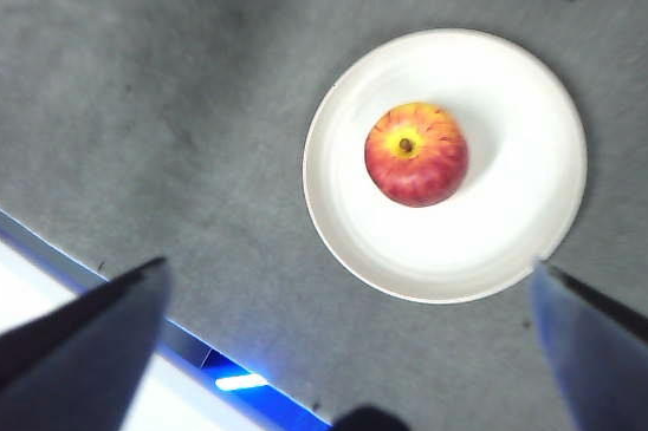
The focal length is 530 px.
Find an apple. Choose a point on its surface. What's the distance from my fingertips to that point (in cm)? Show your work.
Where the fingertips would meet: pixel (361, 271), depth ≈ 13.4 cm
Apple: pixel (416, 149), depth ≈ 35.5 cm
Forward = object depth - fingertip depth = 35.5 - 13.4 = 22.1 cm
Right of the fingertips ≈ 3.7 cm
Down from the fingertips ≈ -3.9 cm
Total distance = √(forward² + right² + down²) = √(22.1² + 3.7² + (-3.9)²) = 22.7 cm
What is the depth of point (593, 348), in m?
0.106
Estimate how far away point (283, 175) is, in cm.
44.1
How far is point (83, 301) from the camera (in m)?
0.100
